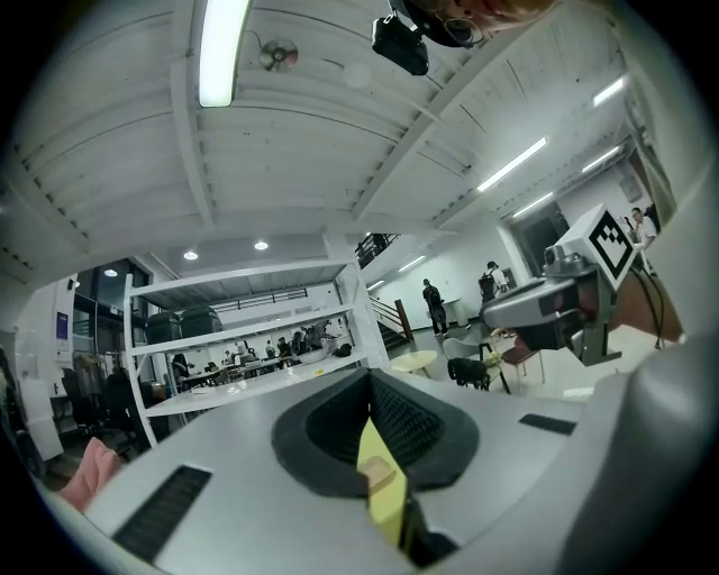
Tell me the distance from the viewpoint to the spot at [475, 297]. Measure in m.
About 4.03 meters
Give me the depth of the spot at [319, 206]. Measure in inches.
About 86 inches
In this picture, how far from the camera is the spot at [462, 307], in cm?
About 428 centimeters
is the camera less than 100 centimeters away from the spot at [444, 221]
No
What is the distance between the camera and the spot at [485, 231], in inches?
About 141 inches
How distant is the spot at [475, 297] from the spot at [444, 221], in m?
About 2.20 meters
